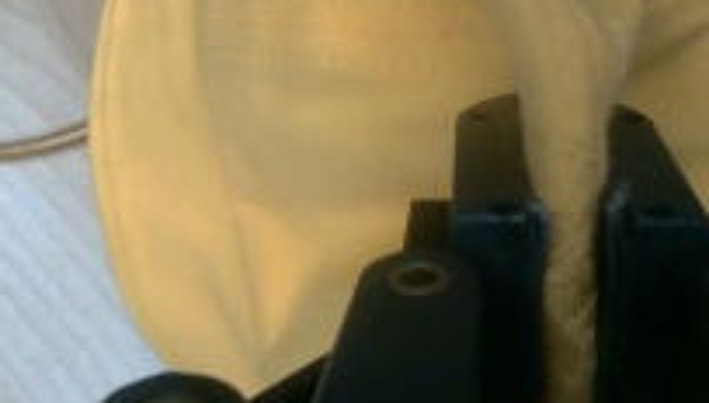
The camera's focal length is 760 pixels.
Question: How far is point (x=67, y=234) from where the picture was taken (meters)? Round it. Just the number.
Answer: 0.25

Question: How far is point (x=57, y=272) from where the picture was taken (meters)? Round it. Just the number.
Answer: 0.25

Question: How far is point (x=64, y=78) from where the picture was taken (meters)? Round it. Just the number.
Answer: 0.25

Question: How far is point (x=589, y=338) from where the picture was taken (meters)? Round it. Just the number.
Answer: 0.08

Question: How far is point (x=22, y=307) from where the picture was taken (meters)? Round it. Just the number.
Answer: 0.25

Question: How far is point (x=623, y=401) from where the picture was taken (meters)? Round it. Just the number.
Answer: 0.08

